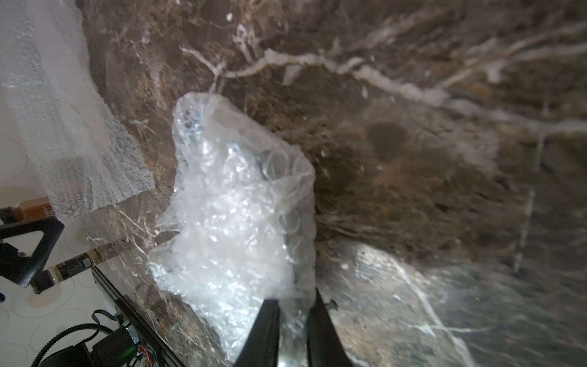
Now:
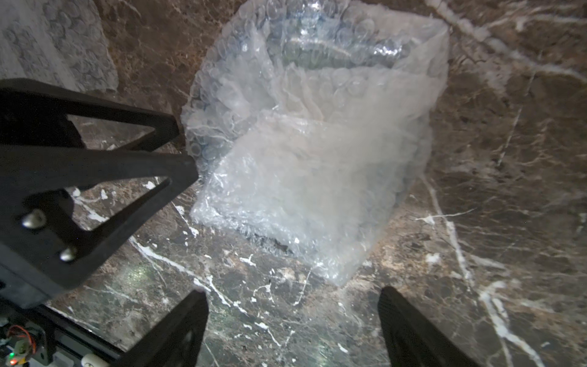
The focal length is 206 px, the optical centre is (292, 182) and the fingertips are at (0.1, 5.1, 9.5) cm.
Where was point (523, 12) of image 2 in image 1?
[495, 56]
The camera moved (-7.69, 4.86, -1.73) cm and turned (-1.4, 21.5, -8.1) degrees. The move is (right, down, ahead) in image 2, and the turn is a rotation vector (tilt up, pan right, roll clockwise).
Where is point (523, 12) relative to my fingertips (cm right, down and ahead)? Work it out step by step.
Same point in image 1: (495, 56)
Lens distortion: small
With the camera's turn undone = (495, 56) rotated by (1.4, -21.5, 8.1) degrees = (392, 98)
Shift in x = 392 - 523 = -131 px
Pixels from centre = 392 - 292 = 100 px
Depth = (focal length * move right - pixels from centre * move ahead) / shift = (206 * (-7.69) - 100 * (-1.73)) / (-131) = (-1584.14 - (-173)) / (-131) = -1411.14 / (-131) = 10.8 cm
Right of the camera: about 12.2 cm
Down from the camera: about -8.3 cm
From the fingertips = (right, down, depth) - fingertips = (12.2, -8.3, 10.8) - (0.1, 5.1, 9.5) = (12.1, -13.4, 1.3) cm
Would the fingertips close on that exact spot? no
